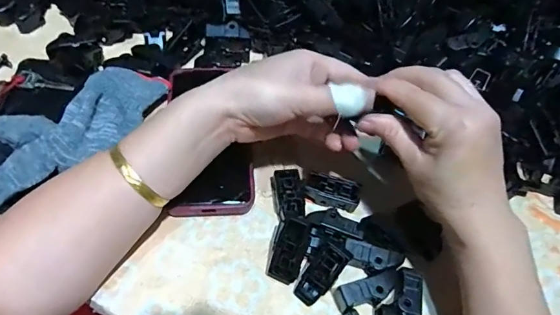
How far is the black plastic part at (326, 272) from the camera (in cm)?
32.1
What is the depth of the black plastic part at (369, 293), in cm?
31.8
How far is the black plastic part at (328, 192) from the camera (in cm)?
36.2
